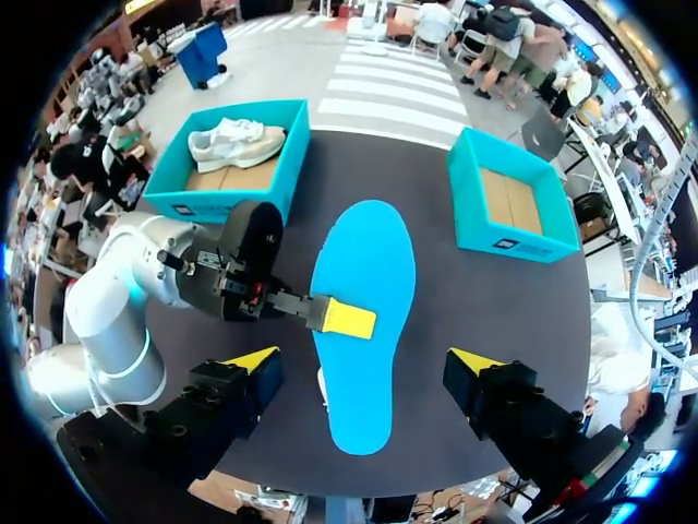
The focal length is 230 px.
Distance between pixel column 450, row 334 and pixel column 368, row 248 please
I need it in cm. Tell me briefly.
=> The 3D distance between pixel column 450, row 334 and pixel column 368, row 248 comes to 37.1 cm.
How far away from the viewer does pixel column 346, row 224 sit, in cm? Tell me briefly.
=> The range from the camera to pixel column 346, row 224 is 20.8 cm.
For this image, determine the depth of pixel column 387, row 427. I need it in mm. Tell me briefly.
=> Pixel column 387, row 427 is at a depth of 182 mm.
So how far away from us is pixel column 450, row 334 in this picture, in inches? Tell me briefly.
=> Pixel column 450, row 334 appears at a camera distance of 18.7 in.
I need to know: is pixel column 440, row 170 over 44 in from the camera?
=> No
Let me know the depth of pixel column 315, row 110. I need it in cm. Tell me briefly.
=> The camera sees pixel column 315, row 110 at a depth of 162.8 cm.
